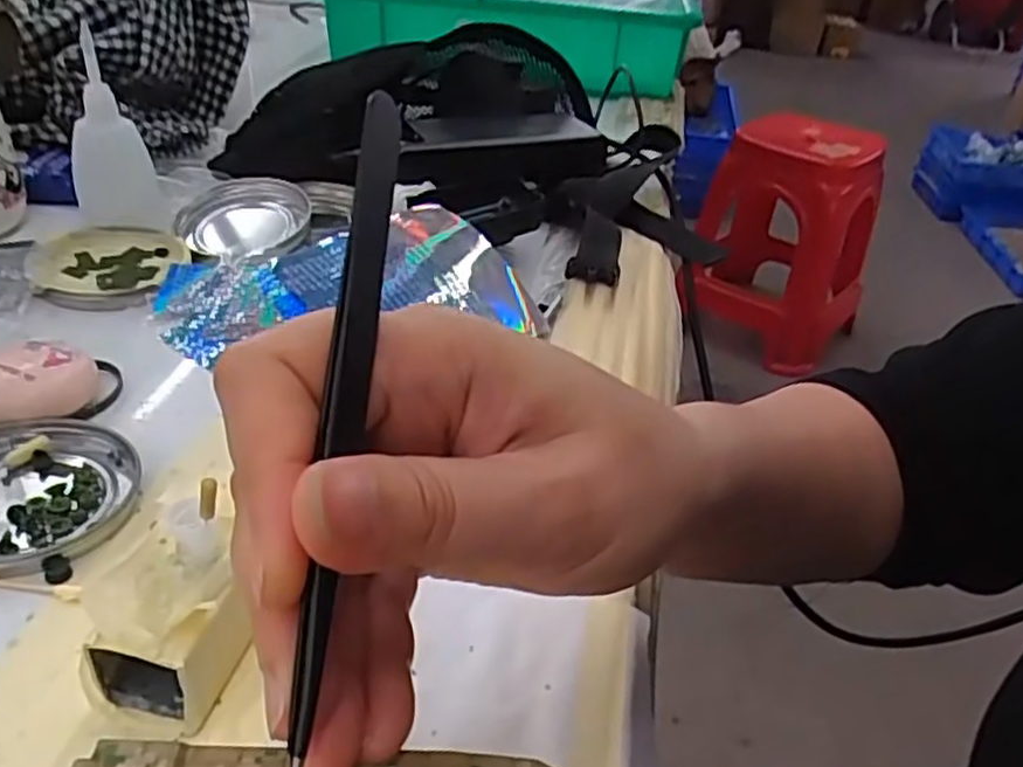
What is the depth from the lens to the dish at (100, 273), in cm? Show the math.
Edges: (28, 260), (190, 260)
True size across the line of sight ≈ 8.8 cm
Size in pixels = 190 - 28 = 162 px
Focal length ≈ 830 px
Depth = focal length · true size / size in pixels = 830 · 8.8 / 162 = 45.1 cm
